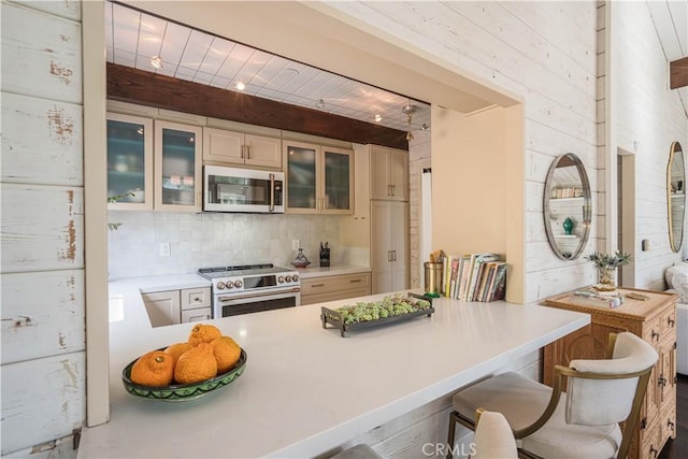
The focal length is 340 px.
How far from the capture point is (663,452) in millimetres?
1998

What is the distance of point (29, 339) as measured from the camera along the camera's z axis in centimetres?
65

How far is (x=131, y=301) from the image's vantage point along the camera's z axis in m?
2.10

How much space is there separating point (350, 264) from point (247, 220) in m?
1.33

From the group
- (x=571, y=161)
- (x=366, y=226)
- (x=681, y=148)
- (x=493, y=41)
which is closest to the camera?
(x=493, y=41)

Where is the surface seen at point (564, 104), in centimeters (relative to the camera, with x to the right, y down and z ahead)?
(143, -81, 218)

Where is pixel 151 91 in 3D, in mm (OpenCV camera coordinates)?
(-1497, -1067, 2619)

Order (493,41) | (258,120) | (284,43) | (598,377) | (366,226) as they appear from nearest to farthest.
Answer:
(598,377) → (284,43) → (493,41) → (258,120) → (366,226)

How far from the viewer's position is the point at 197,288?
280 cm

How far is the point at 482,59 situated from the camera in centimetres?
162

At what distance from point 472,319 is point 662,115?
14.6 ft

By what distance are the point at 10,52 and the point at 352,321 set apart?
117 centimetres

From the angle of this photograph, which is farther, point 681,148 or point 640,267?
point 681,148

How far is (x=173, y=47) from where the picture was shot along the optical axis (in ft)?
7.44

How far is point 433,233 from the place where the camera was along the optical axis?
225cm

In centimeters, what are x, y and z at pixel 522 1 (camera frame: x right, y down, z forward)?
(99, -126, 187)

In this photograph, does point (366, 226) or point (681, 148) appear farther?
point (681, 148)

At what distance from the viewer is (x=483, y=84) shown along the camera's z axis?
1.59m

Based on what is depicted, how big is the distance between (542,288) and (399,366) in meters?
1.37

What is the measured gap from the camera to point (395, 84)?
5.30 ft

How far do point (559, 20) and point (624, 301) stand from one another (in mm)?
1773

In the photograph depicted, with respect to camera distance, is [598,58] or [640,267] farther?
[640,267]

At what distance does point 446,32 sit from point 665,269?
15.1 ft
